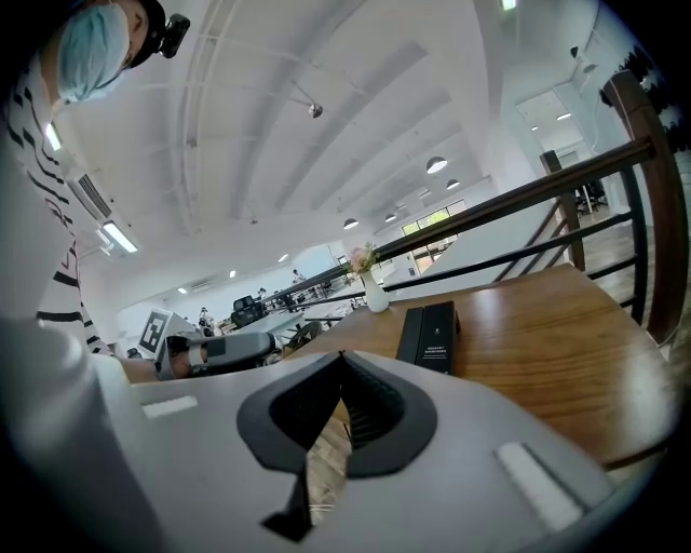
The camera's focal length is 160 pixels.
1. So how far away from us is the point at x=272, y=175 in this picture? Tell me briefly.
Somewhere near 3.72 meters.
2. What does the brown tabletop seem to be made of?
Wood, or a wood-look material
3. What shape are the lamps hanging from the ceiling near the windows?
Rounded domes
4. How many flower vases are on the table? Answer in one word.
One
